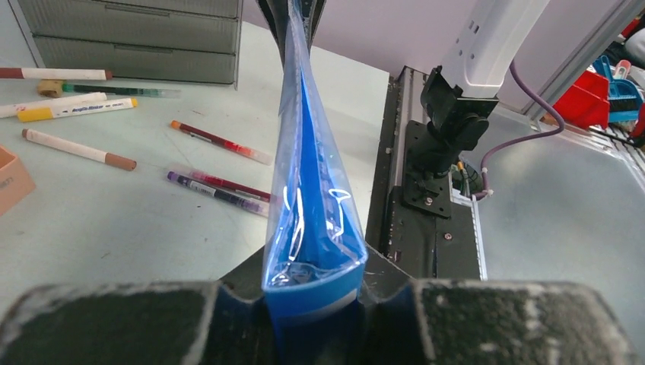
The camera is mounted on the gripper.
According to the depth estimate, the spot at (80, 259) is 29.5 centimetres from the camera.
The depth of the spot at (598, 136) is 75.0 centimetres.
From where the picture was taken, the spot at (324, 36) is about 72.1 centimetres away.
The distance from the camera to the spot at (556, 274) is 42.9 centimetres.
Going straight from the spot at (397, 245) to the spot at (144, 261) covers 27.4 centimetres.
